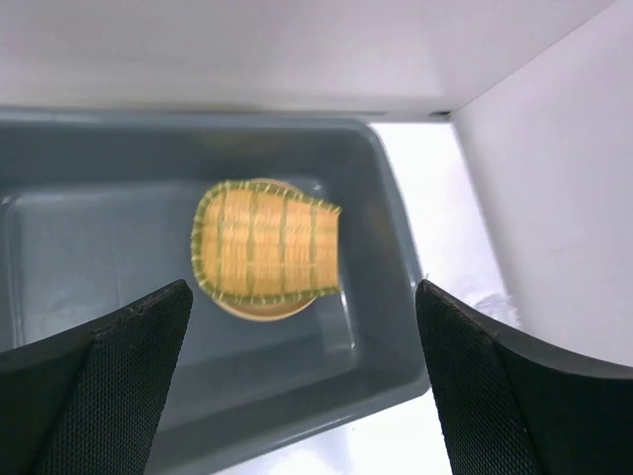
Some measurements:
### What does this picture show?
It shows a checked yellow-orange item in a grey bin, seen between two black gripper fingers.

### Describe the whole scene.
A dark grey bin sits on a white surface with pale walls around it. Inside the bin is a yellow-orange item with a checked pattern and green edging, with a rounded tan shape showing from under it. Two black gripper fingers reach in from the bottom of the view.

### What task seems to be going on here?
The gripper seems to be reaching towards, or letting go of, something inside a bin.

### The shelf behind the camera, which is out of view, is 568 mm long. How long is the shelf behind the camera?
568 mm

### Quick one: depth of the spot at pixel (x=15, y=234)? (Unit: cm)
45.1 centimeters

